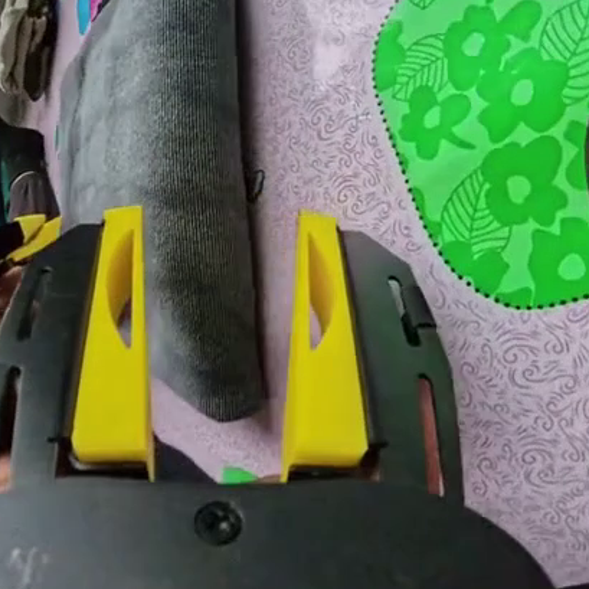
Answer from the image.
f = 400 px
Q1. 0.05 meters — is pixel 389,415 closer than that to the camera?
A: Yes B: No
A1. B

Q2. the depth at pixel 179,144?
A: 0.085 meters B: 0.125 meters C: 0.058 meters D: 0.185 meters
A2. D

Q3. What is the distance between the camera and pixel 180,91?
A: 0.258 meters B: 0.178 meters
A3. B

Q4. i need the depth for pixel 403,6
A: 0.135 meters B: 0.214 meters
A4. A

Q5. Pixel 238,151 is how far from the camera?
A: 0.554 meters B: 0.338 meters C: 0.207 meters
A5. C

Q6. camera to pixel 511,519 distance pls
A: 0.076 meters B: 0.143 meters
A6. B

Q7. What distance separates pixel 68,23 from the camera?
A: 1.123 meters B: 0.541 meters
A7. B

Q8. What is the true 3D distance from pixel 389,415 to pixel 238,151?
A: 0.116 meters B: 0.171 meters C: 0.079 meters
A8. B

